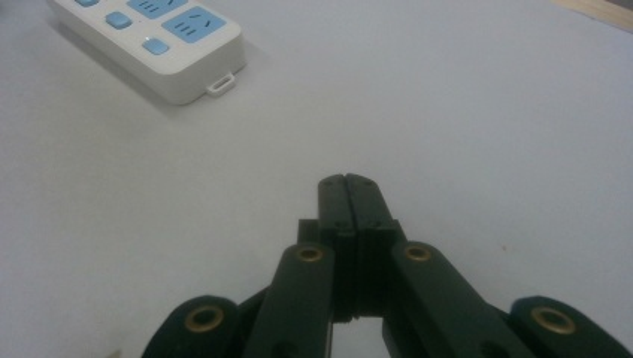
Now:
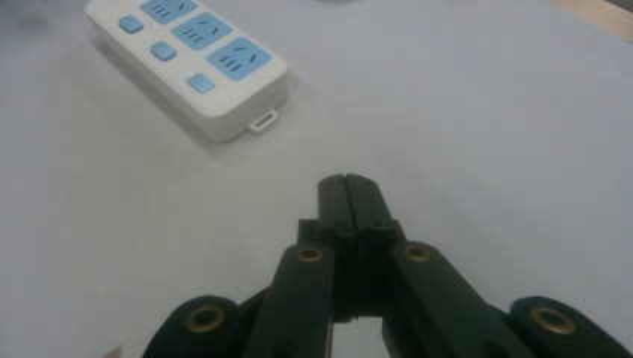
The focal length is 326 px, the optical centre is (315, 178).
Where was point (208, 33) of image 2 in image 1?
[163, 4]
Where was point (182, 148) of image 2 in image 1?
[141, 112]
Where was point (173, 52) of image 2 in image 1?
[129, 21]
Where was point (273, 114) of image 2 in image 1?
[231, 77]
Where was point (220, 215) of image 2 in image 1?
[178, 170]
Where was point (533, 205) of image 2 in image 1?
[485, 146]
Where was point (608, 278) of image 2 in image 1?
[556, 205]
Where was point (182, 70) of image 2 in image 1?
[138, 36]
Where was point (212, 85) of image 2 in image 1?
[167, 48]
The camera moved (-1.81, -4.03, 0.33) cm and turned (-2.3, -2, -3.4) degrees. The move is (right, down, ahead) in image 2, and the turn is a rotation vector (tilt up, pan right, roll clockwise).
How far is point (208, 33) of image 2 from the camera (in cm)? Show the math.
Match in image 1: (163, 4)
Lens distortion: small
With the camera's turn undone = (163, 4) rotated by (2.3, 2, 3.4) degrees = (184, -19)
Disparity in y = -19 - 33 = -52 px
Pixels from centre = -19 - 178 = -197 px
Depth = (focal length · move down - pixels from centre · move ahead) / disparity = (326 · (-4.03) - (-197) · 0.33) / (-52) = (-1313.78 - (-65.01)) / (-52) = -1248.77 / (-52) = 24.0 cm
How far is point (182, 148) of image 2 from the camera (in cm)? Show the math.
Match in image 1: (141, 112)
Lens distortion: small
With the camera's turn undone = (141, 112) rotated by (2.3, 2, 3.4) degrees = (158, 90)
Disparity in y = 90 - 148 = -58 px
Pixels from centre = 90 - 178 = -88 px
Depth = (focal length · move down - pixels from centre · move ahead) / disparity = (326 · (-4.03) - (-88) · 0.33) / (-58) = (-1313.78 - (-29.04)) / (-58) = -1284.74 / (-58) = 22.2 cm
